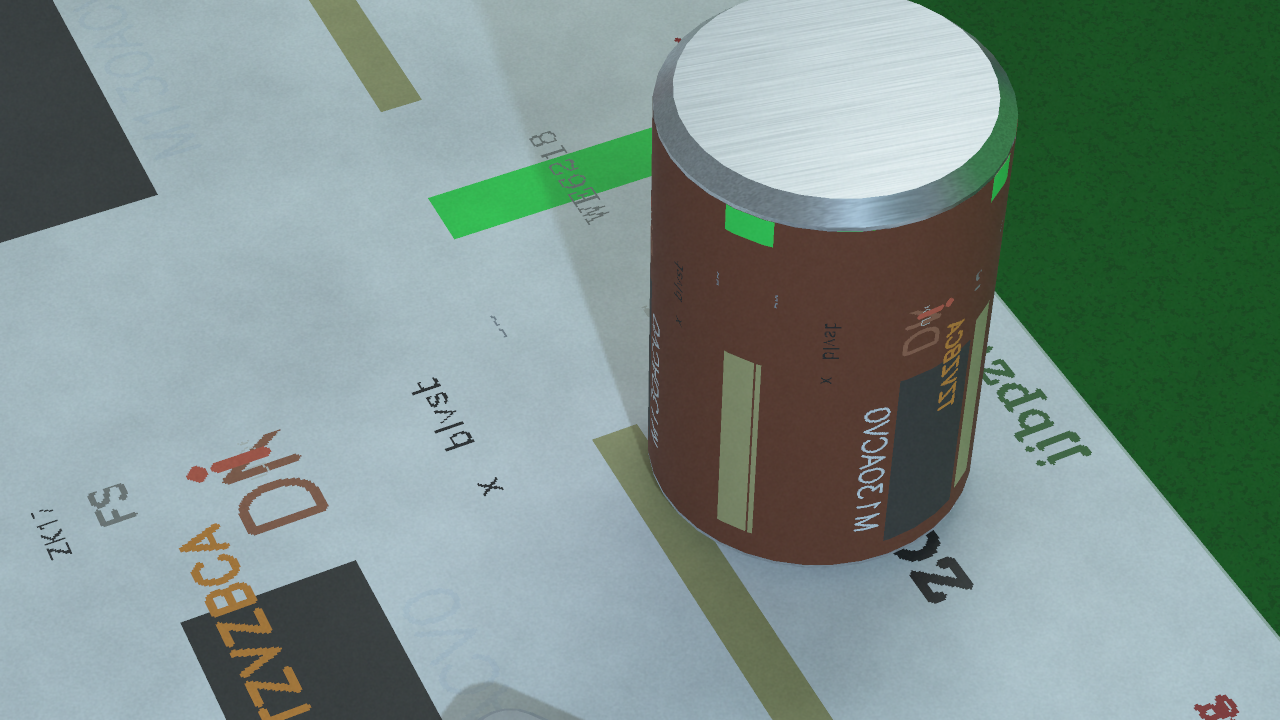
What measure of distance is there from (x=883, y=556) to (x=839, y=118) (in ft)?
0.36

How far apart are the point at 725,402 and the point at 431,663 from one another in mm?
85

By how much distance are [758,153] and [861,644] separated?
0.12 meters

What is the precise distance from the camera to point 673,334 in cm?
58.2

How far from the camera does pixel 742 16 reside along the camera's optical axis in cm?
57.3

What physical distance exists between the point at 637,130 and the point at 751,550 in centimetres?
15.0

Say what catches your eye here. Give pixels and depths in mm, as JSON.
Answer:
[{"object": "can", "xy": [823, 273], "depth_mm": 543}]

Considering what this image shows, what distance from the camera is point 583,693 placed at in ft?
1.93

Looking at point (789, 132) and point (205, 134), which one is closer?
point (789, 132)

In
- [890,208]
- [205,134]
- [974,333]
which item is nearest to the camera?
[890,208]

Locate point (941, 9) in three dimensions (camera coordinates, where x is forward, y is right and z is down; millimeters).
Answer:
(2188, 239, -277)

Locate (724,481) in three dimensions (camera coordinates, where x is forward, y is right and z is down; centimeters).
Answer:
(59.6, 1.8, 2.6)

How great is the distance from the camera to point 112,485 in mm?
628

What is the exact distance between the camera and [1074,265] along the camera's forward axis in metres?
1.98

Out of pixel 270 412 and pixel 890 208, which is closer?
pixel 890 208

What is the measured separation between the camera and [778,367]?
564mm

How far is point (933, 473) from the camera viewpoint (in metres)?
0.60

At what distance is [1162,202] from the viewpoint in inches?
79.98
